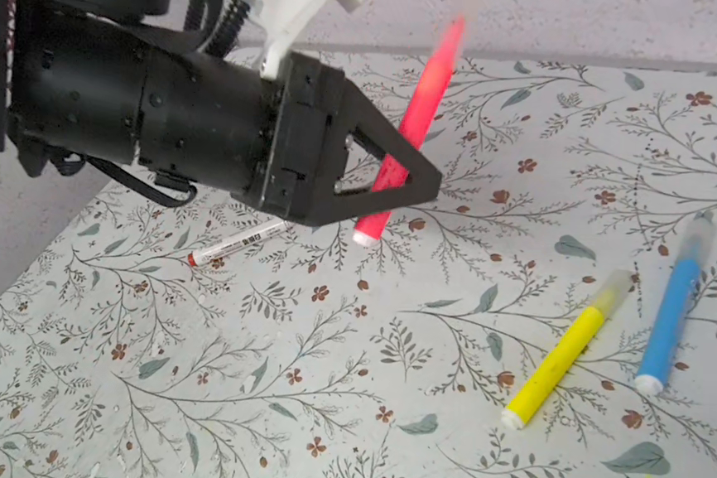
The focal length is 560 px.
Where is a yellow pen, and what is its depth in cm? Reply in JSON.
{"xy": [517, 415], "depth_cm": 35.7}
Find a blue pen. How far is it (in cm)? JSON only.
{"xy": [650, 380], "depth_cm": 34.1}
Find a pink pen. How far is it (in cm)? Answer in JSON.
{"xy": [440, 66], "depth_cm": 29.2}
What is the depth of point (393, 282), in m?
0.47
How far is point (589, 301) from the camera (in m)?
0.40
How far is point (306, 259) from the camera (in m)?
0.52
